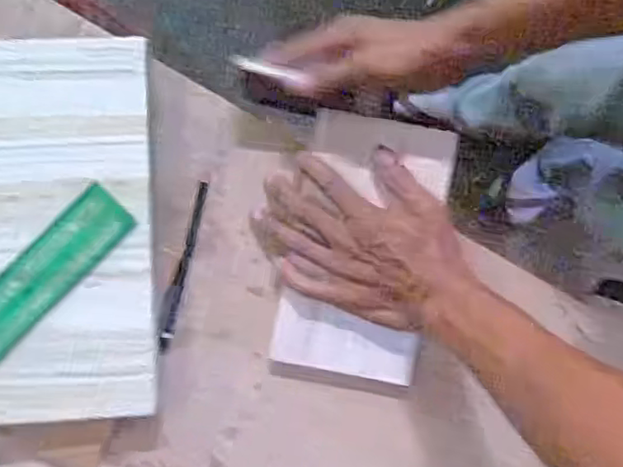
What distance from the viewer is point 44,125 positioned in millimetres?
486

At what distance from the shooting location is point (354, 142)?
1.650 ft

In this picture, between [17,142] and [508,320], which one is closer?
[508,320]

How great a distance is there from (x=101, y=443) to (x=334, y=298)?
224 mm

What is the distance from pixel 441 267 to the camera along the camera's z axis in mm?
460

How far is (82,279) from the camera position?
0.493 meters

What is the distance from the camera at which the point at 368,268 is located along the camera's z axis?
48.2 cm

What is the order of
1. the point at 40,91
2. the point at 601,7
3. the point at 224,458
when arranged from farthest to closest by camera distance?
the point at 224,458 > the point at 40,91 > the point at 601,7

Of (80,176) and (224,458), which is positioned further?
(224,458)

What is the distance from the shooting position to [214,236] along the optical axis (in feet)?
1.735

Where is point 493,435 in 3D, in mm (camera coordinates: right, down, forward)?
(147, 159, 523)

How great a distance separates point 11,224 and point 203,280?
153 mm

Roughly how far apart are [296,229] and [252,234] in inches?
1.76

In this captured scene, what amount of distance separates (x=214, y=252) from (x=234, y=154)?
84 millimetres

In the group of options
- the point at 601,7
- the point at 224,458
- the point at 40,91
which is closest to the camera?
the point at 601,7

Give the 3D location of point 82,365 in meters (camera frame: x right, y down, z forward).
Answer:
(-0.172, 0.096, 0.498)

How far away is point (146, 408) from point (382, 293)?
199mm

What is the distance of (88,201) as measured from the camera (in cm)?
48.8

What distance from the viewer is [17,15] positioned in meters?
0.525

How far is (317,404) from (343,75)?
27.0cm

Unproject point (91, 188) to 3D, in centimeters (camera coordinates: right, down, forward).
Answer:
(-17.0, -3.7, 48.8)

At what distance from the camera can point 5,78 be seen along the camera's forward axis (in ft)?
1.584

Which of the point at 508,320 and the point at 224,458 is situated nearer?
the point at 508,320
